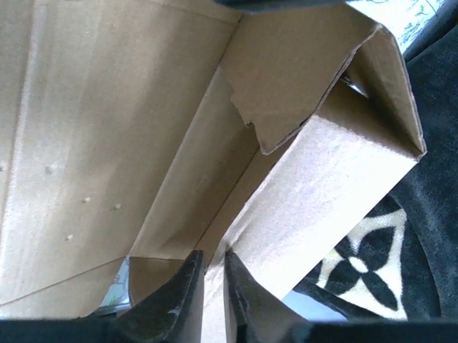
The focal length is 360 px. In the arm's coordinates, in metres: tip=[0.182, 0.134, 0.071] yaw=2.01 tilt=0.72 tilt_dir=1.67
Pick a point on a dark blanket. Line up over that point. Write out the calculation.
Dark blanket: at (453, 252)
Where the gripper would land: (130, 147)
Offset right in the picture ≈ 0.208 m
Offset up in the picture ≈ -0.182 m
Picture right, in the arm's axes = (cos(yaw), sin(yaw)) = (cos(2.01), sin(2.01)) = (-0.425, 0.905)
Picture up, in the arm's axes = (-sin(yaw), cos(yaw)) = (-0.905, -0.425)
Move = offset right × picture right + offset up × picture up = 0.208 × (-0.425, 0.905) + (-0.182) × (-0.905, -0.425) = (0.076, 0.266) m
Goal = tip + move = (0.182, 0.134) + (0.076, 0.266) = (0.258, 0.400) m
Length of the move = √(0.076² + 0.266²) = 0.277 m
Lined up before the move (within 0.02 m)? 0.277 ≥ 0.02, so no
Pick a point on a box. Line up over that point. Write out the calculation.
Box: at (68, 153)
Where the gripper would land: (130, 147)
Offset right in the picture ≈ -0.026 m
Offset up in the picture ≈ 0.019 m
Picture right, in the arm's axes = (cos(yaw), sin(yaw)) = (cos(2.01), sin(2.01)) = (-0.425, 0.905)
Picture up, in the arm's axes = (-sin(yaw), cos(yaw)) = (-0.905, -0.425)
Move = offset right × picture right + offset up × picture up = -0.026 × (-0.425, 0.905) + 0.019 × (-0.905, -0.425) = (-0.006, -0.032) m
Goal = tip + move = (0.182, 0.134) + (-0.006, -0.032) = (0.176, 0.102) m
Length of the move = √((-0.006)² + (-0.032)²) = 0.033 m
Lined up before the move (within 0.02 m)? 0.033 ≥ 0.02, so no
